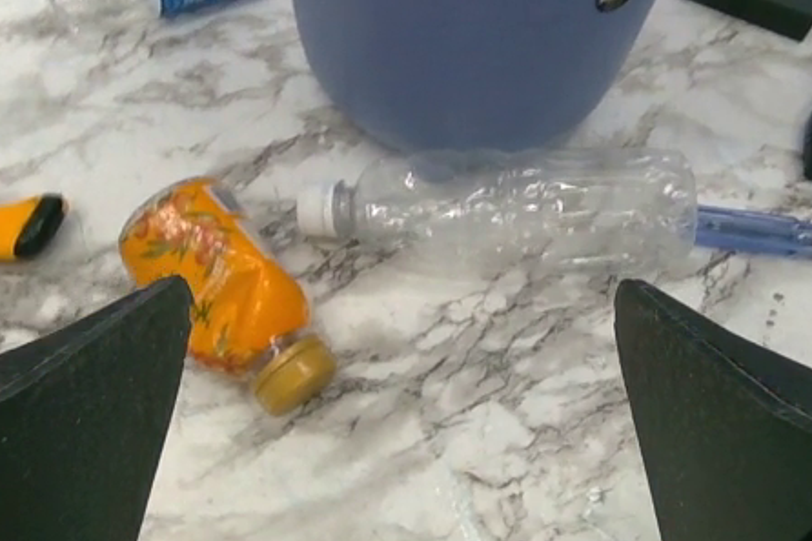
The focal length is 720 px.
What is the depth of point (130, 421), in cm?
12.0
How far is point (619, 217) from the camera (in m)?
0.398
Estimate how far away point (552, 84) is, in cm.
36.7
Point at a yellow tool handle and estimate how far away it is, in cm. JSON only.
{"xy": [17, 232], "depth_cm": 37.0}
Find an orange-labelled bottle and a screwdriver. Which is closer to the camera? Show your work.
Orange-labelled bottle: at (192, 234), depth ≈ 33.4 cm
Screwdriver: at (745, 232), depth ≈ 41.7 cm
Depths: 33.4 < 41.7
Closer: orange-labelled bottle
